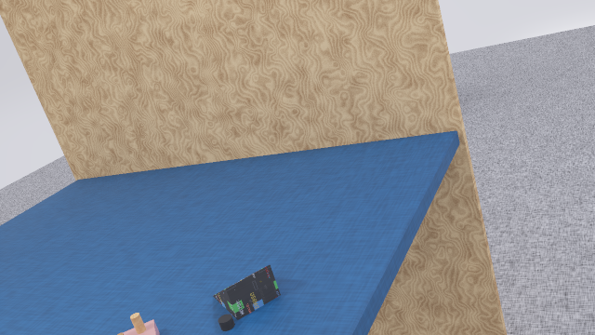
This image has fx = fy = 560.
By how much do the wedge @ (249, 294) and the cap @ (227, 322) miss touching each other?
roughly 0.6 cm
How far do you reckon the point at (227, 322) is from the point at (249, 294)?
roughly 4.4 cm
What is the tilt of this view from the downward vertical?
roughly 71°
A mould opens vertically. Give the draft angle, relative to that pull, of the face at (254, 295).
roughly 0°
